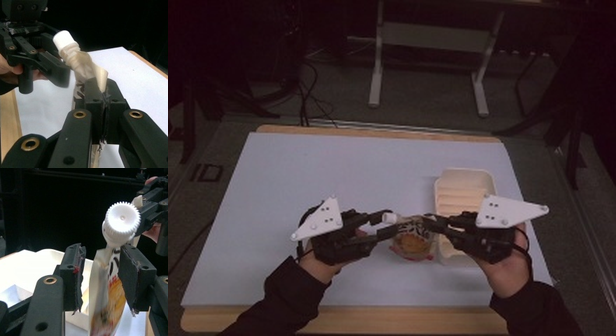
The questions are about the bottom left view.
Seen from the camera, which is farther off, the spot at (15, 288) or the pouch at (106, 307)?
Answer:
spot at (15, 288)
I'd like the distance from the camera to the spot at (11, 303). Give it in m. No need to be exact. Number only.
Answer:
0.36
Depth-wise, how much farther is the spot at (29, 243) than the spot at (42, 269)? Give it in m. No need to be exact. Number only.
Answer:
0.93
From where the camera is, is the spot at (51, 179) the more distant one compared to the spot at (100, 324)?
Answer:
Yes.
